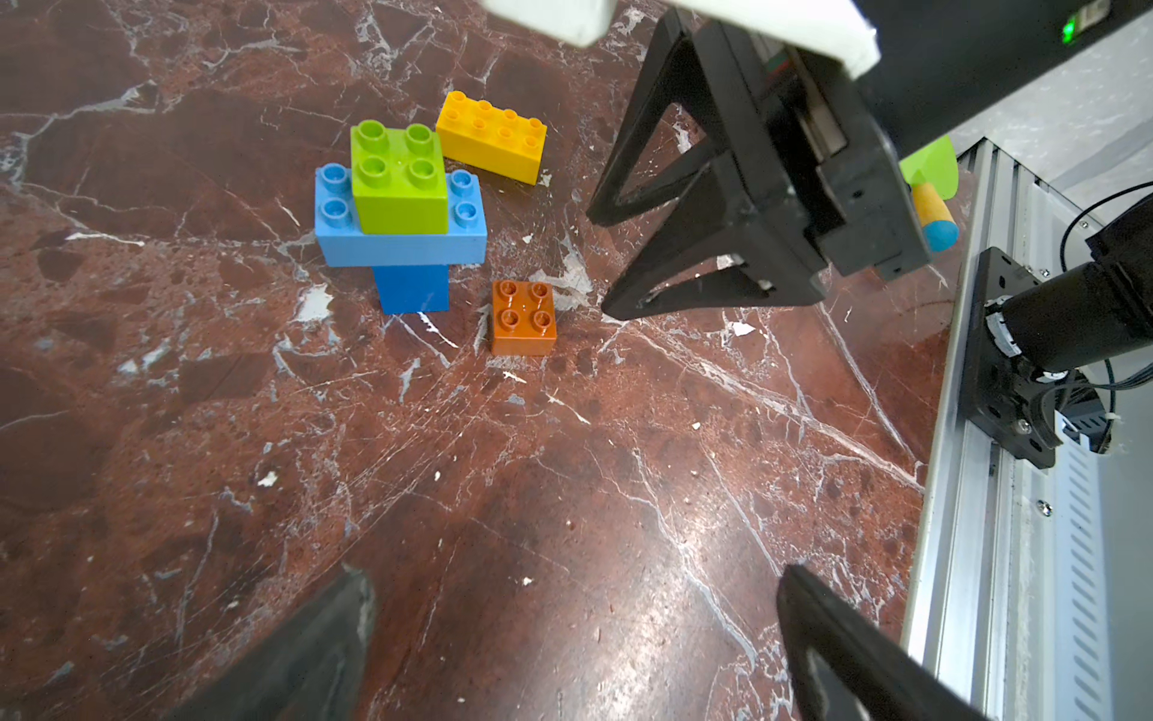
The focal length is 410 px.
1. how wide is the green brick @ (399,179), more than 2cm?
yes
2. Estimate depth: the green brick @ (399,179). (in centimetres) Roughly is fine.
Approximately 15cm.
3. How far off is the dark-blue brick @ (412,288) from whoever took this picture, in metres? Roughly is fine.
About 0.19m.
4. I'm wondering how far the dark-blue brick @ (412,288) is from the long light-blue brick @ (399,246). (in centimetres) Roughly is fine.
Close to 3cm.
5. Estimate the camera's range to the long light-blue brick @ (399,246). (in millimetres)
Somewhere near 165mm.
